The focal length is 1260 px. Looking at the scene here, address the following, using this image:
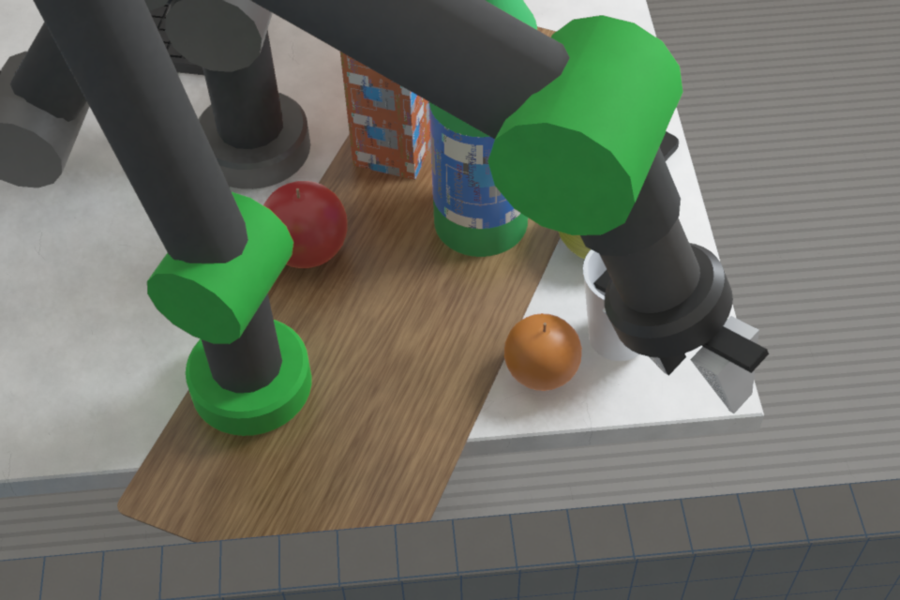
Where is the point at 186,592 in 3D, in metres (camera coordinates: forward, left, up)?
(0.398, 0.084, -0.093)

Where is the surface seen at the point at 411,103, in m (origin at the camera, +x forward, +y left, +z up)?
(1.129, 0.035, 0.176)

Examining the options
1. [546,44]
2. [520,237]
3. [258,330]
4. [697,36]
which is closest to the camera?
[546,44]

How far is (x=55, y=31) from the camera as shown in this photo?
75.0 centimetres

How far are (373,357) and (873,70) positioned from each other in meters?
1.480

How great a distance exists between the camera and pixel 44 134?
3.571ft

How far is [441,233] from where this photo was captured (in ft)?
3.791

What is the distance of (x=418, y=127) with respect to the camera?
1.173m

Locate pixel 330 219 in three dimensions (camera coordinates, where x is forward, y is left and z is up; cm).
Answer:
(110.1, 10.5, 7.0)

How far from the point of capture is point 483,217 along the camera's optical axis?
1.105 m

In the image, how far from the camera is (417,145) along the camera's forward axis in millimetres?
1186

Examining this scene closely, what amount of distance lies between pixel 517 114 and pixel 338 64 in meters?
0.723

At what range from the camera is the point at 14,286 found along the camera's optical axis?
114.2cm

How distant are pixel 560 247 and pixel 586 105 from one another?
553mm

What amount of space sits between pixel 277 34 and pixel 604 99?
0.797 metres

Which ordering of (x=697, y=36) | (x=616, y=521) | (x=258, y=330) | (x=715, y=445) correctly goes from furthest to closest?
(x=697, y=36) → (x=715, y=445) → (x=258, y=330) → (x=616, y=521)

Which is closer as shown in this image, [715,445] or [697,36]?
[715,445]

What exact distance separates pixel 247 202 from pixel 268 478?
9.17 inches

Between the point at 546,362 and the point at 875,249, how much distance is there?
1.139 m

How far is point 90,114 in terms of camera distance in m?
1.274

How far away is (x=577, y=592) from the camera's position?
1.374 ft

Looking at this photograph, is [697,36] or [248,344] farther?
[697,36]

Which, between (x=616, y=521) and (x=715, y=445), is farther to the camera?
(x=715, y=445)
